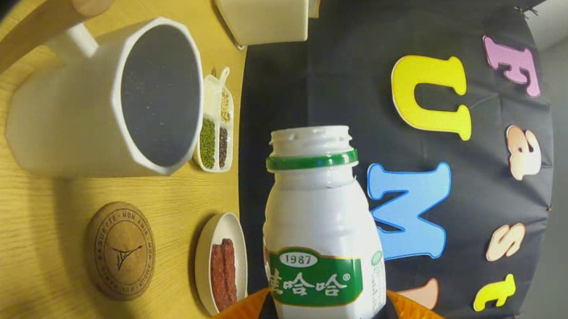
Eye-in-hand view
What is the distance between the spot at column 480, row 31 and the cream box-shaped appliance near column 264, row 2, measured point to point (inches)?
About 40.5 inches.
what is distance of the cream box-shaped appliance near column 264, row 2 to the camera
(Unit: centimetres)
Approximately 40.3 centimetres.
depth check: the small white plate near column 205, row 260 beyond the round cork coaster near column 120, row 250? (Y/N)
Y.
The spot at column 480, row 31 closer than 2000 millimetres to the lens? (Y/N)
Y.
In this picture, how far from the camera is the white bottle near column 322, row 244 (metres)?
About 0.094 metres from the camera.
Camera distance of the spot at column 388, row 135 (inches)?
About 30.8 inches from the camera.
